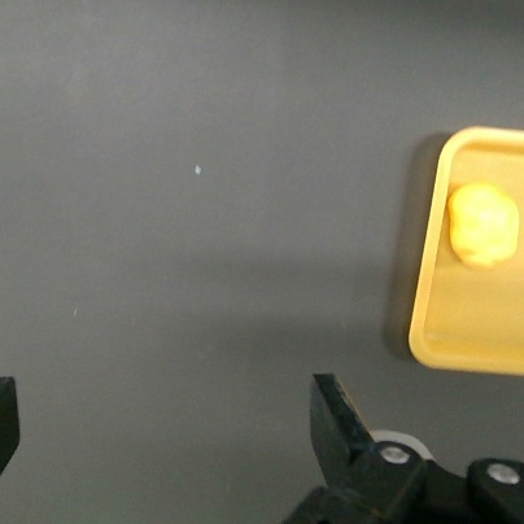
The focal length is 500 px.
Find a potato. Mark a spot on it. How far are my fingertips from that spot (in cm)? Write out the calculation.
Where the fingertips would meet: at (165, 408), depth: about 16.4 cm
Potato: at (481, 225), depth: about 52.1 cm
Ahead = object depth - fingertip depth = 52.1 - 16.4 = 35.7 cm
Right of the fingertips: about 30.7 cm
Down from the fingertips: about -5.5 cm
Straight-line distance = sqrt(ahead^2 + right^2 + down^2) = sqrt(35.7^2 + 30.7^2 + (-5.5)^2) = 47.4 cm
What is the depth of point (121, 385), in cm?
59.4
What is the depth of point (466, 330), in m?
0.577
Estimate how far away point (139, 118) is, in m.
0.543
